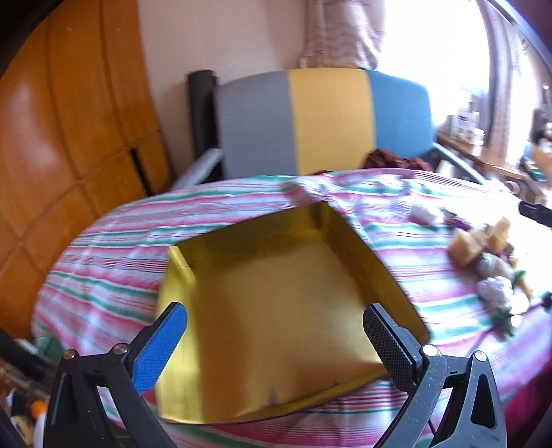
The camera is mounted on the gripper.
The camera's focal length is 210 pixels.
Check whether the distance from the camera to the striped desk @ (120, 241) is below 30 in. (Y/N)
Y
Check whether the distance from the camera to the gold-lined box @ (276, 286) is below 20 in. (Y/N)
Y
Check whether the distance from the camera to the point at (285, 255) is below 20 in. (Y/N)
Y
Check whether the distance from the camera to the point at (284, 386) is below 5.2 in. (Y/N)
N
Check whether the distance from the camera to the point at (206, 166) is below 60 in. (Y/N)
Y
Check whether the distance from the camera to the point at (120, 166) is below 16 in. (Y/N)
N
